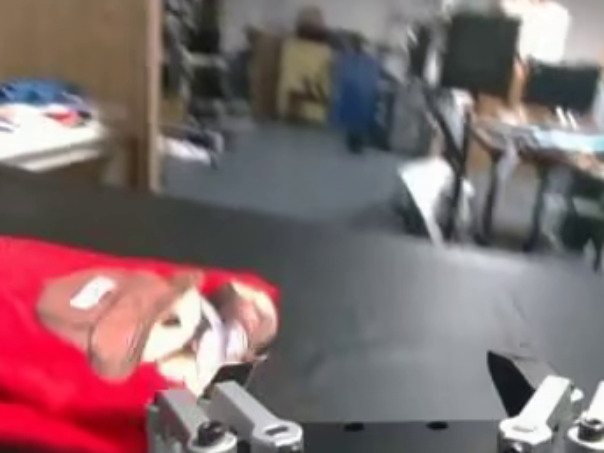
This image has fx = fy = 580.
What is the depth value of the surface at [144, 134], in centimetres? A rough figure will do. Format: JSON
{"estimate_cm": 135}
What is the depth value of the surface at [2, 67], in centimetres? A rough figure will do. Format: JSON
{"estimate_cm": 163}
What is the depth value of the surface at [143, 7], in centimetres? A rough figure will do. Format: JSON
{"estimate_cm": 148}
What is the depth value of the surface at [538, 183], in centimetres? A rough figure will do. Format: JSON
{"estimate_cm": 225}
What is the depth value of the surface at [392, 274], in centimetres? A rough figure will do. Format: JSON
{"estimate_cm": 67}
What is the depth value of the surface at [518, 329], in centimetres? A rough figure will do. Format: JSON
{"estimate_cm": 57}
